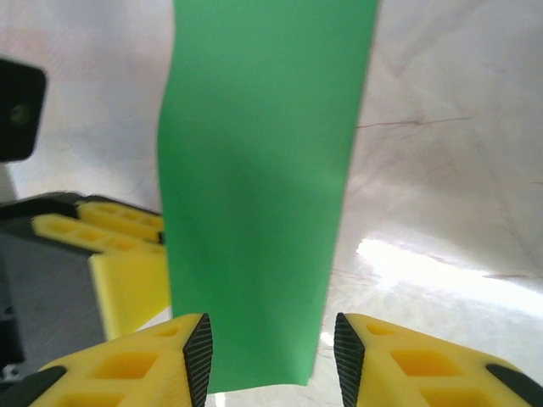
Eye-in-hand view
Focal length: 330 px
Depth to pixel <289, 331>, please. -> 16.2 centimeters
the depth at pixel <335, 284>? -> 14.3 centimeters
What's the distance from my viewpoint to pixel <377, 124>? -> 11.1 centimeters
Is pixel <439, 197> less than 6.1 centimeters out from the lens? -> nope
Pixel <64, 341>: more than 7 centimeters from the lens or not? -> yep
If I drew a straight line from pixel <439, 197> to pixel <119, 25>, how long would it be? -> 18.3 centimeters
